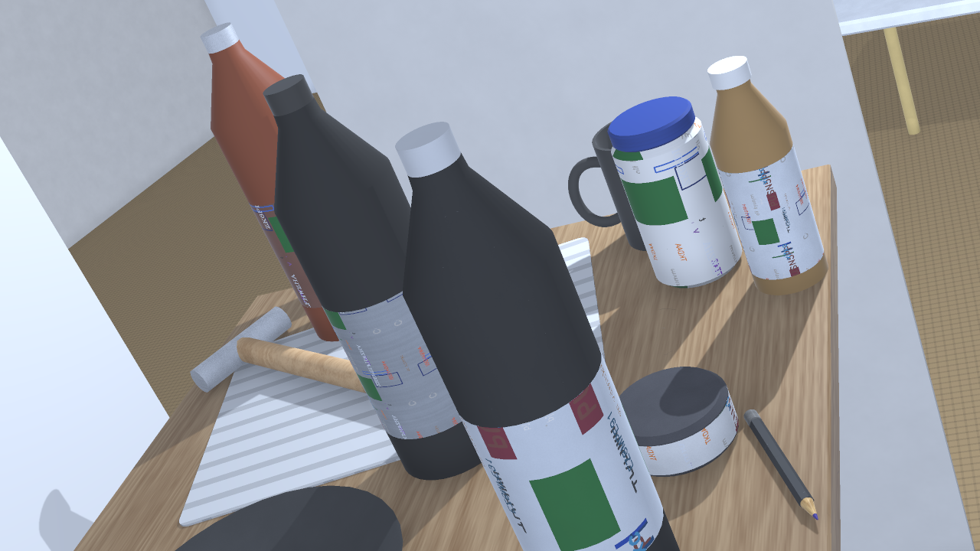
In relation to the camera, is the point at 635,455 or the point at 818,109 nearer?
the point at 635,455

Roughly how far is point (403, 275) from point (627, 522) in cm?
24.9

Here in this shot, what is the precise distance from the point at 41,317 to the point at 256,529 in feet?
1.79

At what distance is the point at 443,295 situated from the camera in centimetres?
62.4

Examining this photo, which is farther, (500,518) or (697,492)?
(500,518)

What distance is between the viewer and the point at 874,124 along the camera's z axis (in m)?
3.08

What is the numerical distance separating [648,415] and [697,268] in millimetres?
215

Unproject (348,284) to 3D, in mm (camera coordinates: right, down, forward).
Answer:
(-97, 6, 839)

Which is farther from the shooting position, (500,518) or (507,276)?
(500,518)

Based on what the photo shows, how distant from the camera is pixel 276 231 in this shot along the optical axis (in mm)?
1133

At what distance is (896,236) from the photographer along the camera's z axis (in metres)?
2.59

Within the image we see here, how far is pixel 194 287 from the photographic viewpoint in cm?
388.2

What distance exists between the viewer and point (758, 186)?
3.008 ft

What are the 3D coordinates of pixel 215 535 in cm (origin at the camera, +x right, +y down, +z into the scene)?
(-21.0, 19.9, 93.2)

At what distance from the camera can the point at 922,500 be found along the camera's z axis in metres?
1.73

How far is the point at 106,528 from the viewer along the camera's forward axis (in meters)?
1.04

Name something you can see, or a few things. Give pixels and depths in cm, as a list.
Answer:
- jar (674, 192): 97.5 cm

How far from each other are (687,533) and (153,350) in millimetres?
3010
